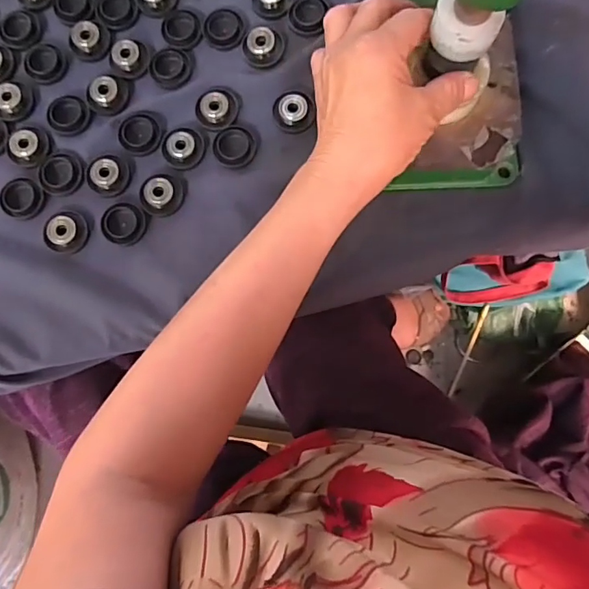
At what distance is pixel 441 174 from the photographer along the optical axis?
34.5 cm

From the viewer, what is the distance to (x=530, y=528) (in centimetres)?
24.2

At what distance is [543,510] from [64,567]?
240 millimetres

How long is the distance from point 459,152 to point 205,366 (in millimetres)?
226

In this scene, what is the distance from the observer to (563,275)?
713mm

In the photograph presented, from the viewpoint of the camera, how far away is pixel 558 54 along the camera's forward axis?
386mm

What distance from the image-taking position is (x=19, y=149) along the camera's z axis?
37.9 centimetres

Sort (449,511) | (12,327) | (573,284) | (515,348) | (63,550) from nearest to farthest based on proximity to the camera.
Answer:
(63,550) < (449,511) < (12,327) < (573,284) < (515,348)

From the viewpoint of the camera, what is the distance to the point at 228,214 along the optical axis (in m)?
0.378

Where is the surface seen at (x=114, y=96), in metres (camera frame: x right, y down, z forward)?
(-0.142, -0.156, 0.387)

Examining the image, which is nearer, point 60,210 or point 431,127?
point 431,127

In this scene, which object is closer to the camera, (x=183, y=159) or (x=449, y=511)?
(x=449, y=511)

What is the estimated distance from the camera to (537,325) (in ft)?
2.597

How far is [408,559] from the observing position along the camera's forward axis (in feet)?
0.830

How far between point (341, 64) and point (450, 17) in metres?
0.065

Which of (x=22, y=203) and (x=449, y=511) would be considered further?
(x=22, y=203)

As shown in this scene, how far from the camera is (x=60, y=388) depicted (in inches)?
16.45

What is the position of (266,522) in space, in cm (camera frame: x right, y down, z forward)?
(-1.5, 12.0, 25.9)

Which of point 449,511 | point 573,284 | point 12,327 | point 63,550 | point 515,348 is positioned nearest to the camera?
point 63,550

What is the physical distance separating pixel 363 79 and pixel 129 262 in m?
0.211

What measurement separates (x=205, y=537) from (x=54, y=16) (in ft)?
1.350

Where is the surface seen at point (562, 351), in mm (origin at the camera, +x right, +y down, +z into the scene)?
(405, 86, 746)

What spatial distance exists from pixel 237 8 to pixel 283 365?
0.298 m
